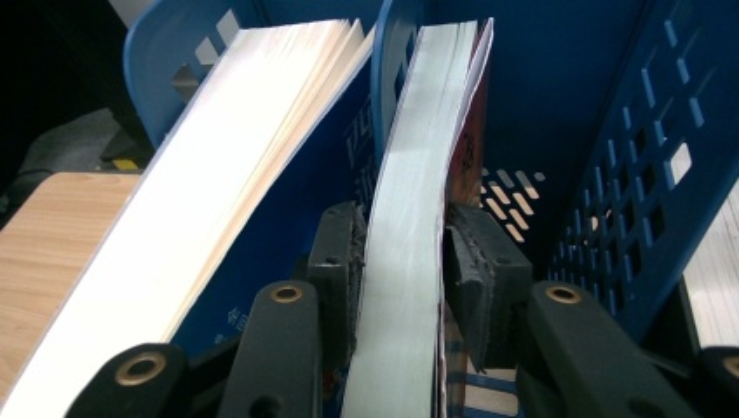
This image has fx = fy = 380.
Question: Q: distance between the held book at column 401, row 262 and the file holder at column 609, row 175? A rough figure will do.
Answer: 5 inches

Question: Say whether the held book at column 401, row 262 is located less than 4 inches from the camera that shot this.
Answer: yes

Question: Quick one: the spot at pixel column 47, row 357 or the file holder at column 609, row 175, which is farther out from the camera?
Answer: the file holder at column 609, row 175

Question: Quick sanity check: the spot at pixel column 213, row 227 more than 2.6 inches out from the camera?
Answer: yes

